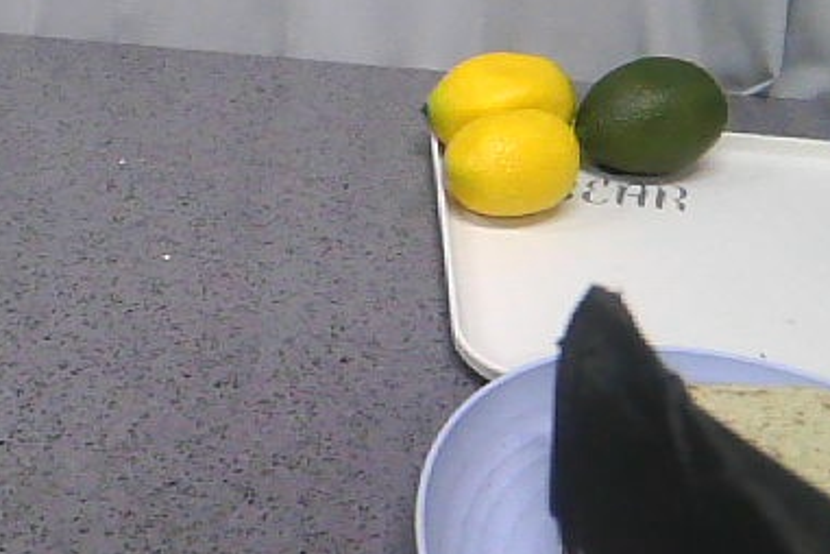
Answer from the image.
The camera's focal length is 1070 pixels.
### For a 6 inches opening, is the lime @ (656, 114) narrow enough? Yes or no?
Yes.

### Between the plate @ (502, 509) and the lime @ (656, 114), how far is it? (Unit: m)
That's roughly 0.291 meters.

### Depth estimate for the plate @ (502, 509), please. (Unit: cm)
Roughly 37.8 centimeters from the viewpoint.

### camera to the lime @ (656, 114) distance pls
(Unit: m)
0.589 meters.

